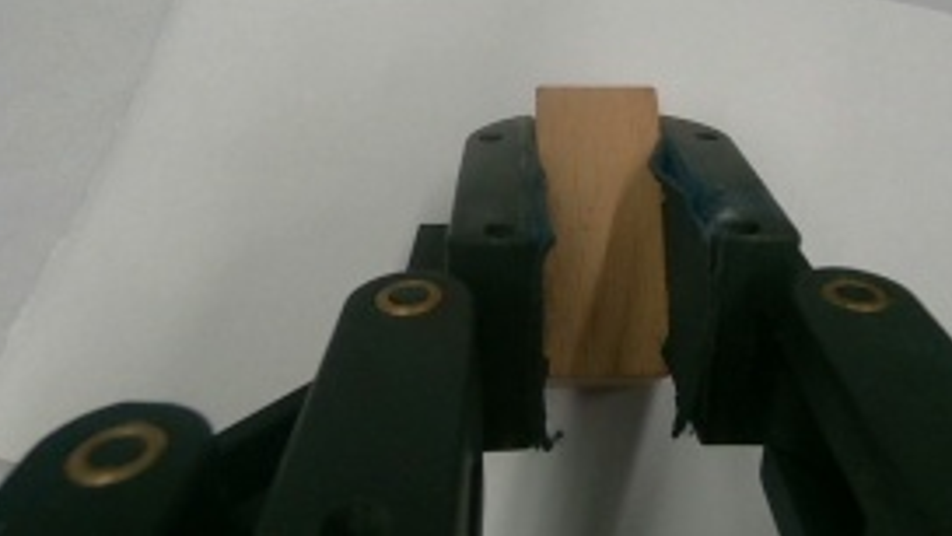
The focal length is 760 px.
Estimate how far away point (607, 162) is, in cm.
10.1
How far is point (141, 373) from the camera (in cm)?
10.7
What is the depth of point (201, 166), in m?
0.12
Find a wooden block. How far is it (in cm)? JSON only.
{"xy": [596, 120], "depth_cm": 10.2}
